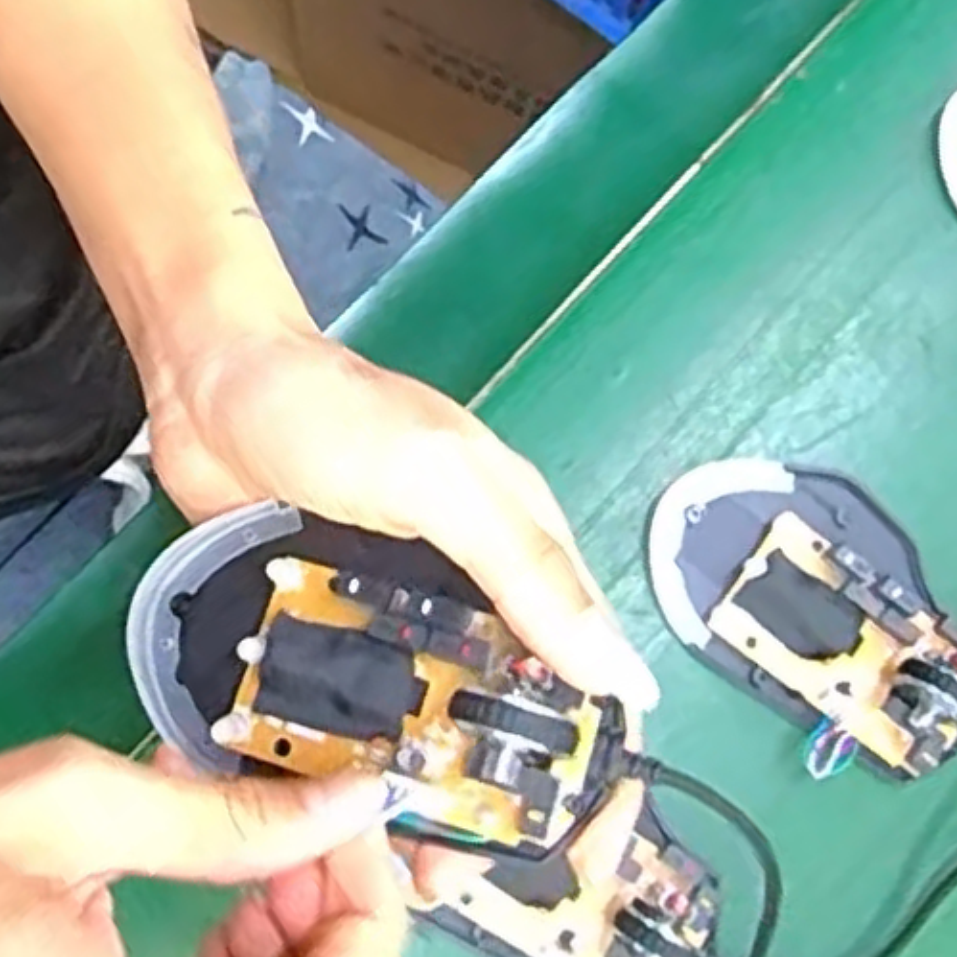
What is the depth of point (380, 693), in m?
0.237
